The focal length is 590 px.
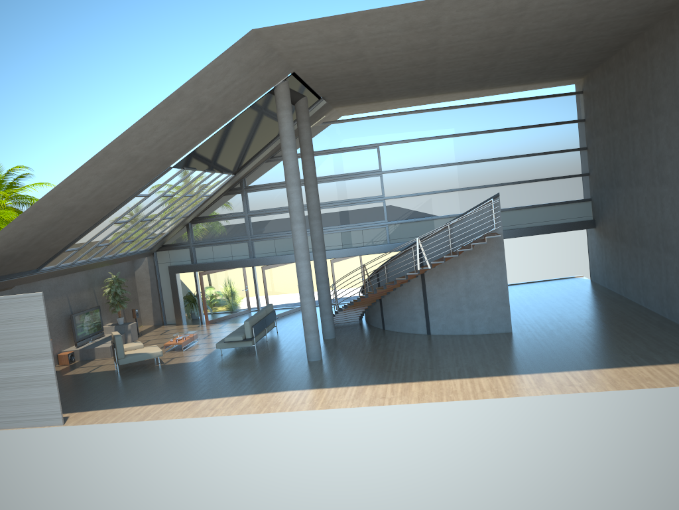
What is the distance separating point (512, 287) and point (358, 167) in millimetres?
7387

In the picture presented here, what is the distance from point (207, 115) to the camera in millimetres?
13183

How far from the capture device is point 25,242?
1324cm

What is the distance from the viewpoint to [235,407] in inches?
468

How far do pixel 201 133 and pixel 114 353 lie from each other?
661cm

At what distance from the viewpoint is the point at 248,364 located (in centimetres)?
1524

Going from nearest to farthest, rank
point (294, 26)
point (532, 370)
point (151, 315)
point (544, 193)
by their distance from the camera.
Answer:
point (294, 26), point (532, 370), point (544, 193), point (151, 315)

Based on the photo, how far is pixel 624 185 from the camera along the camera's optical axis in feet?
56.0

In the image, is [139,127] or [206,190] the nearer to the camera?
[139,127]

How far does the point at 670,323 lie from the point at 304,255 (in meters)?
9.09

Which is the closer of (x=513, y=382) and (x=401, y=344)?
(x=513, y=382)

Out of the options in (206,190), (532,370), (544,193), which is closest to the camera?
(532,370)

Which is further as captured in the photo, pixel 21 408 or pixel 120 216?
pixel 120 216

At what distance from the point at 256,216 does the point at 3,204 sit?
11.2m

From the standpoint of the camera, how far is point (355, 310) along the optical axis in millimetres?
17588

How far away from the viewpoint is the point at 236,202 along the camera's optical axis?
70.1 feet

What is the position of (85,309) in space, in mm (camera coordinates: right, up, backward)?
(-8466, -1799, -19578)

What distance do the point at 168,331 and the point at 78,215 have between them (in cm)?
837

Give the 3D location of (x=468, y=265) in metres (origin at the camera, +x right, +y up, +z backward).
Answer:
(3.37, -0.27, -15.37)

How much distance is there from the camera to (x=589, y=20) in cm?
1277

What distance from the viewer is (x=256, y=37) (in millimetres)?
11058

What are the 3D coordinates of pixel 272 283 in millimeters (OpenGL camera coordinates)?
(-2411, -1020, -21278)

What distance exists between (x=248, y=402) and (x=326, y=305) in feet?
17.5
